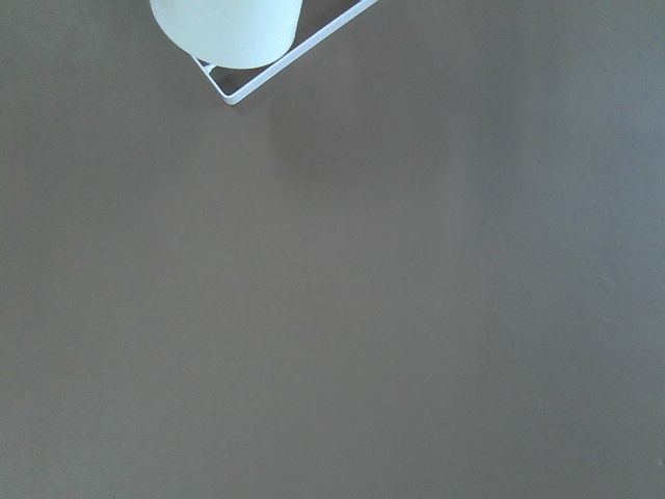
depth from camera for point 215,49 Point 215,49 sits about 0.231 m away.
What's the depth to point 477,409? Roughly 0.332 m from the viewpoint.
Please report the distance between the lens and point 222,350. It's 0.323 m away.
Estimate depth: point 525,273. That's 0.338 m.
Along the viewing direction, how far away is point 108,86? It's roughly 0.325 m from the lens.
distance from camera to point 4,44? Around 0.322 m.
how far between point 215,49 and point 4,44 I get 0.192 m.
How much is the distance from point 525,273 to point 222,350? Roughly 0.214 m.
